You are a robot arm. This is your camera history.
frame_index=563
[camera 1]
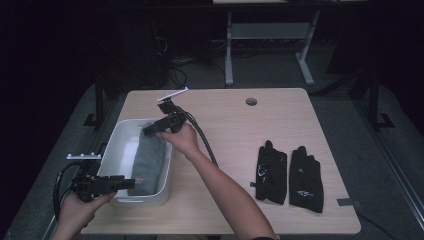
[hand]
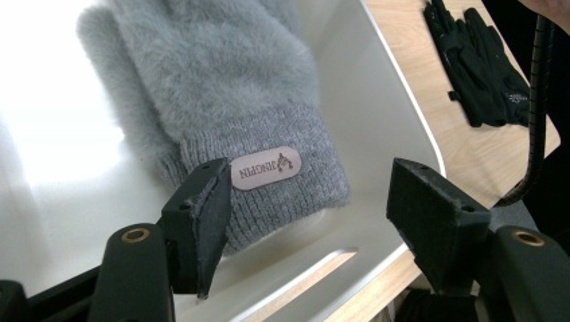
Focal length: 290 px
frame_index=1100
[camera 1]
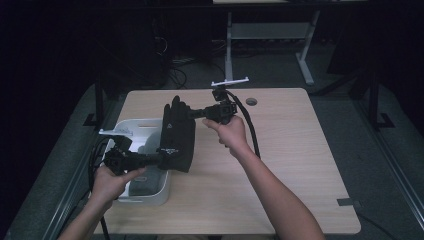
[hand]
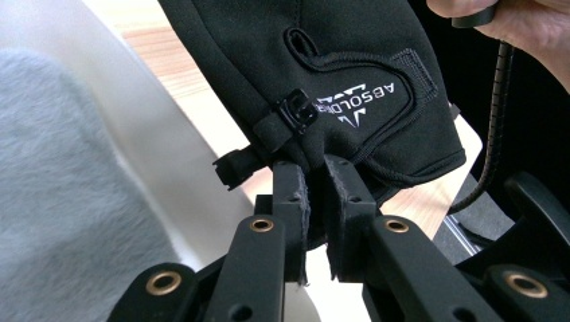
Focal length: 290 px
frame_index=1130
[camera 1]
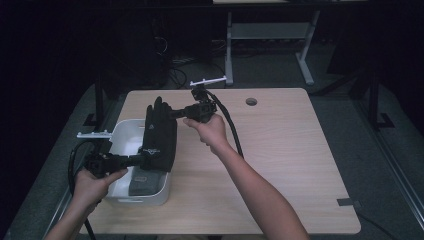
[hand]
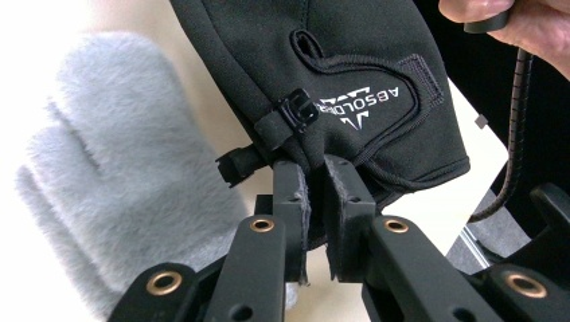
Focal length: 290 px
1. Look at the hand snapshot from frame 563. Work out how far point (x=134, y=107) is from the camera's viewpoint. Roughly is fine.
About 17 cm
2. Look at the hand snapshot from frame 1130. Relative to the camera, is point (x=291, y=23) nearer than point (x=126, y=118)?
Yes
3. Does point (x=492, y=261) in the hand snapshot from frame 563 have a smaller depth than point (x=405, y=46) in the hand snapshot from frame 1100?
Yes
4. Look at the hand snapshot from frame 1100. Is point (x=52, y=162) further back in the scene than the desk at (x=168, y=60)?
No
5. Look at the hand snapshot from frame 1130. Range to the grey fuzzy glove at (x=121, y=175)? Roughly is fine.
About 16 cm
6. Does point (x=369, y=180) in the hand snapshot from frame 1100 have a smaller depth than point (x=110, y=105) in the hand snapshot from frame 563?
Yes
